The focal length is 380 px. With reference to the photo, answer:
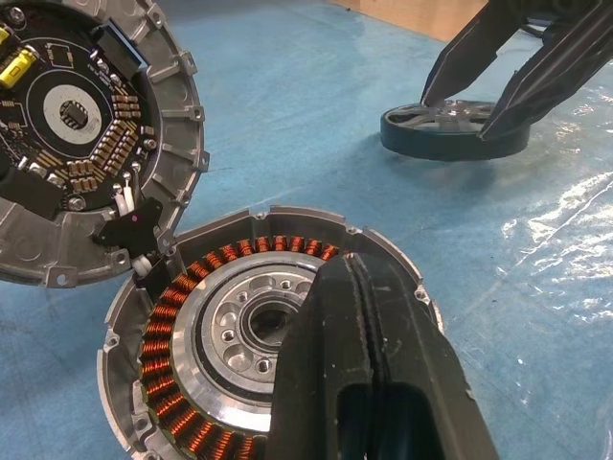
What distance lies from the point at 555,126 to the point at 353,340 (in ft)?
0.91

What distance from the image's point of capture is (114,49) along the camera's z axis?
0.359 feet

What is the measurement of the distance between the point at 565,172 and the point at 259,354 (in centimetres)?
21.5

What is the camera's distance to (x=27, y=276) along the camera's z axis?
0.290 feet

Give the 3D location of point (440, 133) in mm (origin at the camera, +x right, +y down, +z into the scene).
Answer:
(71, -54, 199)

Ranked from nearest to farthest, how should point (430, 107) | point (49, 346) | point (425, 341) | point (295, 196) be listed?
point (425, 341)
point (49, 346)
point (295, 196)
point (430, 107)

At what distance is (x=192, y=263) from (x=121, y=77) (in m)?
0.06

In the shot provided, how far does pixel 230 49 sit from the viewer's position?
35.8 centimetres

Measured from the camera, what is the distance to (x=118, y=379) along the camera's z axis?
4.04 inches

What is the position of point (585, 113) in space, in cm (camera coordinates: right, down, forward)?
(20.8, -9.2, 27.6)

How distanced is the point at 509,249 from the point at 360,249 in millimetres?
81

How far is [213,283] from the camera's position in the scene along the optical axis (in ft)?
0.40

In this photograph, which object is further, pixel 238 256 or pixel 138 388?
pixel 238 256

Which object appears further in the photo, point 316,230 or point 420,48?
point 420,48

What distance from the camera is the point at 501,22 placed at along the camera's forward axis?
199 mm

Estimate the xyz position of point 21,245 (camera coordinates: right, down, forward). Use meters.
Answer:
(-0.069, 0.003, 0.088)

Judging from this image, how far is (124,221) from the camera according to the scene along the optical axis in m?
0.11

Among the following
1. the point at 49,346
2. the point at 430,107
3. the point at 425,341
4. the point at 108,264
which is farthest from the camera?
the point at 430,107

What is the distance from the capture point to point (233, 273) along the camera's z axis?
0.407ft

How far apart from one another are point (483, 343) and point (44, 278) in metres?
0.14

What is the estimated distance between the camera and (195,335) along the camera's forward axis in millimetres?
109

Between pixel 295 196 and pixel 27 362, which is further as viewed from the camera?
pixel 295 196

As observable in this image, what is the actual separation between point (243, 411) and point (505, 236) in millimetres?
145
